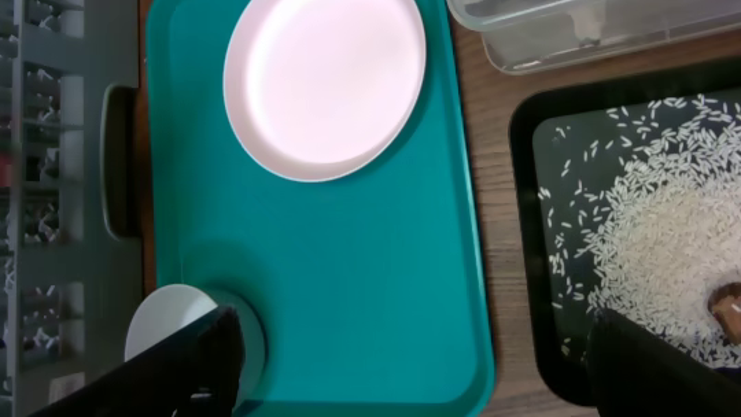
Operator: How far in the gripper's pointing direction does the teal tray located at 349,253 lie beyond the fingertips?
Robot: about 22.3 cm
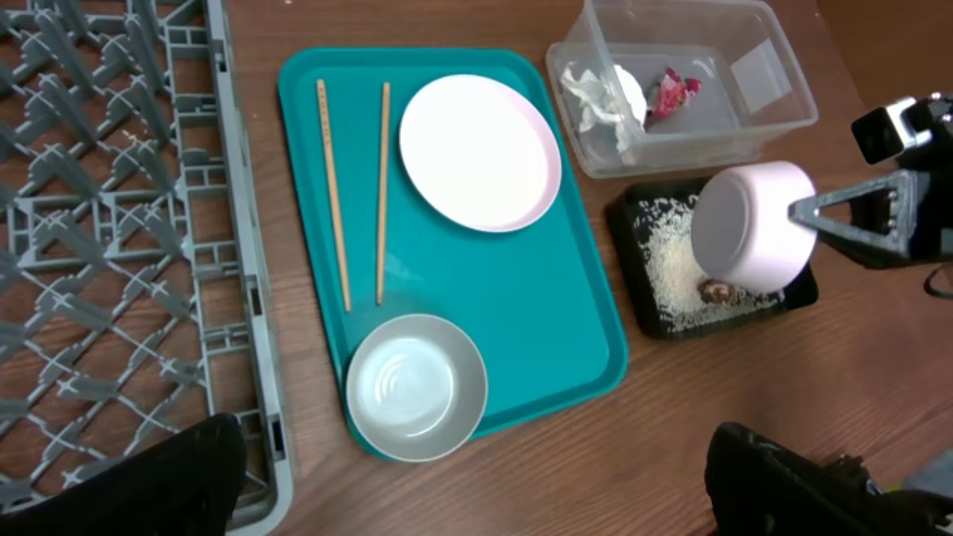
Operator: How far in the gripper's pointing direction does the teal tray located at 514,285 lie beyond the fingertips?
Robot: about 38.3 cm
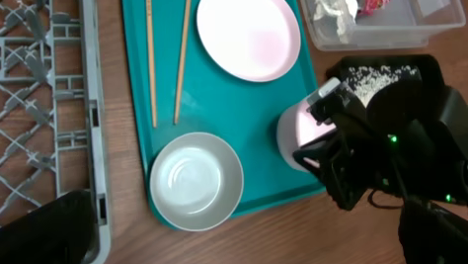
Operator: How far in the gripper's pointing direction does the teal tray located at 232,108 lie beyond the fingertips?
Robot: about 36.7 cm
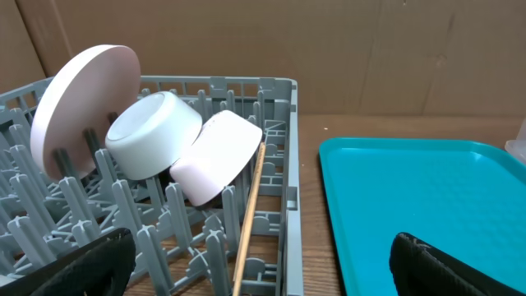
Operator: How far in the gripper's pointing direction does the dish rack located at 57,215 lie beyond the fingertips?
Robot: about 17.8 cm
